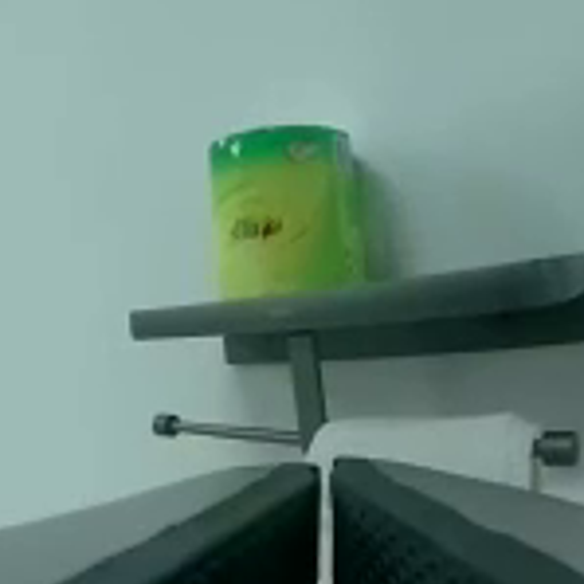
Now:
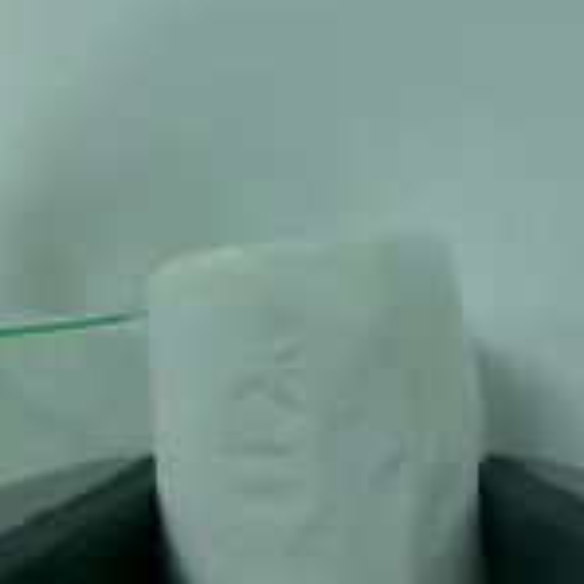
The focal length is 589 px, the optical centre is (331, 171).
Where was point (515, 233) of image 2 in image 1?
[528, 90]
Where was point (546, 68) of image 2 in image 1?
[538, 40]
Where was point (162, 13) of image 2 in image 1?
[358, 12]
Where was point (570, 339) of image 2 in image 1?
[546, 120]
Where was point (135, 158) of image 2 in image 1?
[340, 79]
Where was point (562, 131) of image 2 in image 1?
[542, 59]
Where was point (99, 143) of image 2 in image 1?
[310, 73]
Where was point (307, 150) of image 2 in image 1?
[446, 69]
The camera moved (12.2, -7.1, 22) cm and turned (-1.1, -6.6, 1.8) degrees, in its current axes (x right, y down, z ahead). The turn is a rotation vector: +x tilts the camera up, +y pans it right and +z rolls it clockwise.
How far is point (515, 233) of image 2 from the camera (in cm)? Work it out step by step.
In image 1: (528, 90)
Lens distortion: too large to triangulate
Estimated depth ≈ 10.8 cm
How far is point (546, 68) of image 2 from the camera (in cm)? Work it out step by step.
In image 1: (538, 40)
Lens distortion: too large to triangulate
Estimated depth ≈ 10.6 cm
